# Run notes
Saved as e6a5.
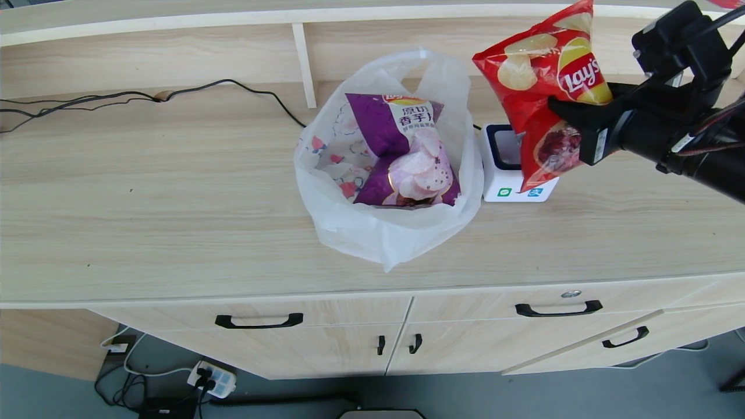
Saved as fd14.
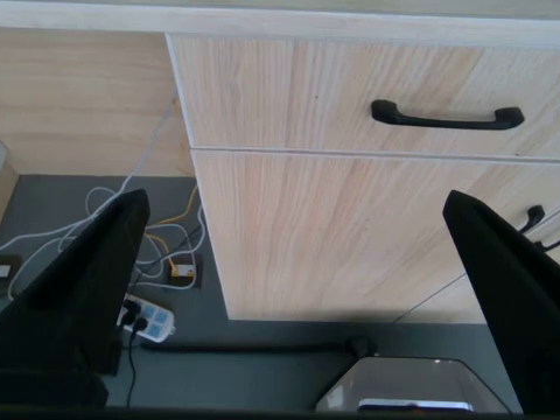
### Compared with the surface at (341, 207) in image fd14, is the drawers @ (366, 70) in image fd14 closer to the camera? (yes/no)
Yes

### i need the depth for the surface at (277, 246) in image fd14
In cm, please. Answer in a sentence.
The depth is 56.7 cm.

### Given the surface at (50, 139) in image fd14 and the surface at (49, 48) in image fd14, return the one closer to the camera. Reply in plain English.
The surface at (49, 48) in image fd14, by the look of it.

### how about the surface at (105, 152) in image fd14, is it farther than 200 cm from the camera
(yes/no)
No

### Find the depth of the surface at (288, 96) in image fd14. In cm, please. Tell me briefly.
Looks like 31.2 cm.

